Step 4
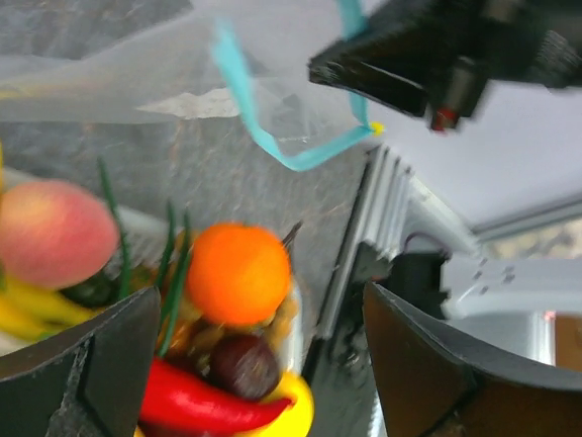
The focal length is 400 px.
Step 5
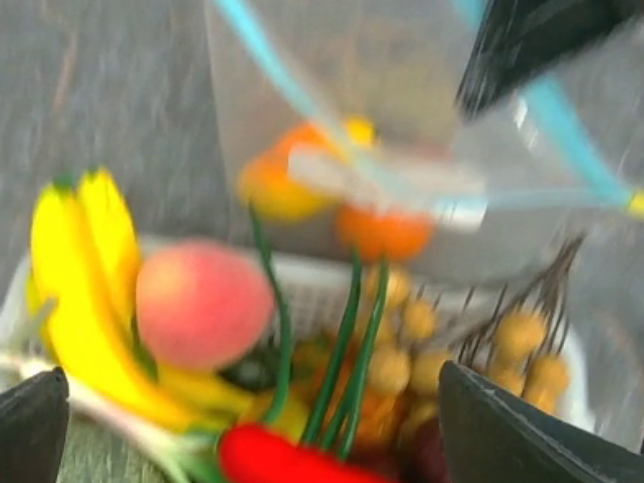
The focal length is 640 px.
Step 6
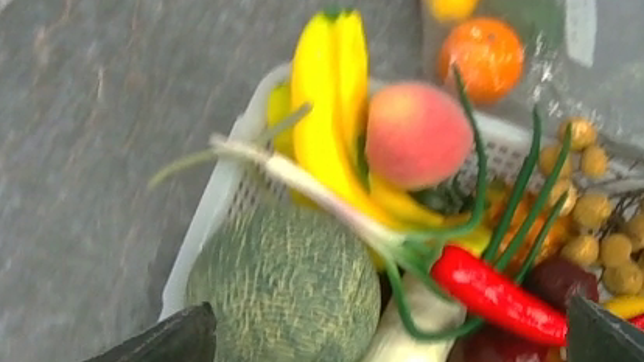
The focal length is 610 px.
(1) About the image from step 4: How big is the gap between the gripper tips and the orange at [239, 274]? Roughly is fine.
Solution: roughly 109 mm
